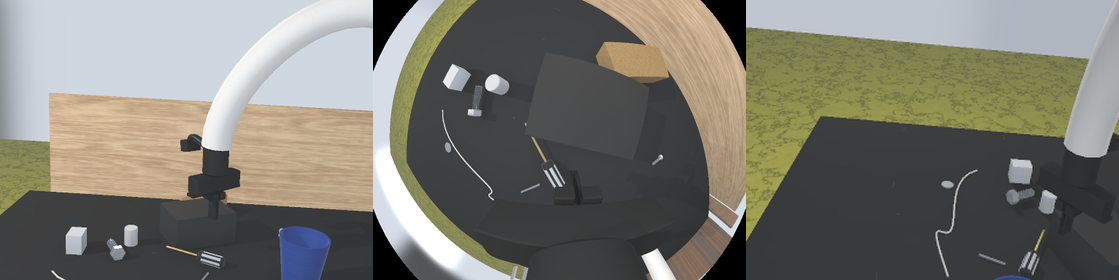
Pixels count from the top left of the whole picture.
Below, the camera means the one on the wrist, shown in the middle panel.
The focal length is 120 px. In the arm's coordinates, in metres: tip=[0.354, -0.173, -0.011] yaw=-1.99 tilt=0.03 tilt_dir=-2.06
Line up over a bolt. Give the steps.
Bolt: pixel (476, 102)
Spot straight below the gripper: (568, 156)
Offset right in the image ≈ -0.157 m
Offset up in the image ≈ 0.097 m
Image right, in the arm's axes = (cos(yaw), sin(yaw)) = (cos(-1.99), sin(-1.99)) = (-0.407, -0.913)
Image up, in the arm's axes = (-sin(yaw), cos(yaw)) = (0.913, -0.407)
Move = offset right × image right + offset up × image up = -0.157 × (-0.407, -0.913) + 0.097 × (0.913, -0.407) = (0.152, 0.104) m
Target = tip + move = (0.354, -0.173) + (0.152, 0.104) = (0.506, -0.069) m
Distance to move = √(0.152² + 0.104²) = 0.184 m
Lined up to begin with (within 0.02 m)? 0.184 ≥ 0.02, so no
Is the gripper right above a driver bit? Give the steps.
Driver bit: pixel (530, 187)
Spot straight below the gripper: (568, 156)
Offset right in the image ≈ -0.069 m
Offset up in the image ≈ -0.062 m
Image right, in the arm's axes = (cos(yaw), sin(yaw)) = (cos(-1.99), sin(-1.99)) = (-0.407, -0.913)
Image up, in the arm's axes = (-sin(yaw), cos(yaw)) = (0.913, -0.407)
Move = offset right × image right + offset up × image up = -0.069 × (-0.407, -0.913) + (-0.062) × (0.913, -0.407) = (-0.029, 0.088) m
Target = tip + move = (0.354, -0.173) + (-0.029, 0.088) = (0.325, -0.085) m
Distance to move = √((-0.029)² + 0.088²) = 0.093 m
Lined up (within 0.02 m)? 0.093 ≥ 0.02, so no
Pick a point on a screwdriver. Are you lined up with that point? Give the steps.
Screwdriver: pixel (550, 169)
Spot straight below the gripper: (568, 156)
Offset right in the image ≈ -0.028 m
Offset up in the image ≈ -0.015 m
Image right, in the arm's axes = (cos(yaw), sin(yaw)) = (cos(-1.99), sin(-1.99)) = (-0.407, -0.913)
Image up, in the arm's axes = (-sin(yaw), cos(yaw)) = (0.913, -0.407)
Move = offset right × image right + offset up × image up = -0.028 × (-0.407, -0.913) + (-0.015) × (0.913, -0.407) = (-0.002, 0.032) m
Target = tip + move = (0.354, -0.173) + (-0.002, 0.032) = (0.352, -0.141) m
Distance to move = √((-0.002)² + 0.032²) = 0.032 m
Lined up (within 0.02 m)? 0.032 ≥ 0.02, so no
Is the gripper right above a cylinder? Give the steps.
Cylinder: pixel (496, 84)
Spot straight below the gripper: (568, 156)
Offset right in the image ≈ -0.103 m
Offset up in the image ≈ 0.115 m
Image right, in the arm's axes = (cos(yaw), sin(yaw)) = (cos(-1.99), sin(-1.99)) = (-0.407, -0.913)
Image up, in the arm's axes = (-sin(yaw), cos(yaw)) = (0.913, -0.407)
Move = offset right × image right + offset up × image up = -0.103 × (-0.407, -0.913) + 0.115 × (0.913, -0.407) = (0.147, 0.047) m
Target = tip + move = (0.354, -0.173) + (0.147, 0.047) = (0.501, -0.126) m
Distance to move = √(0.147² + 0.047²) = 0.154 m
Lined up (within 0.02 m)? 0.154 ≥ 0.02, so no
